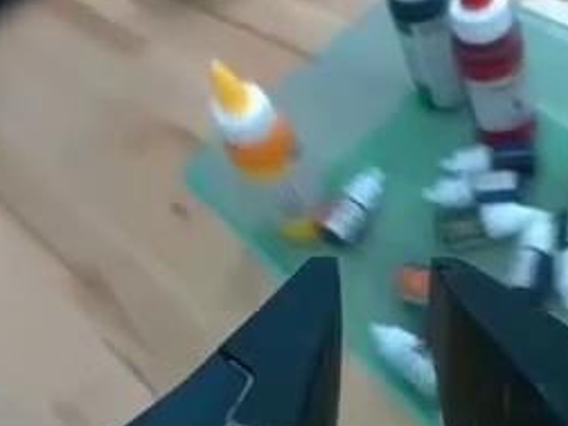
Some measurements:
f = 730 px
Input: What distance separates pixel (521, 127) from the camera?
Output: Estimated at 38.0 cm.
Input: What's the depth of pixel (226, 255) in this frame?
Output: 42.8 cm, roughly.
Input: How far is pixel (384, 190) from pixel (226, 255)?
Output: Around 9.8 cm, point to point.
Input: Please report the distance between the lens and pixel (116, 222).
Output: Looks like 47.8 cm.
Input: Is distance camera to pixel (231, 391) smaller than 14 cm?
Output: Yes.
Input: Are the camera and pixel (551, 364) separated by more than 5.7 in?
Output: No.
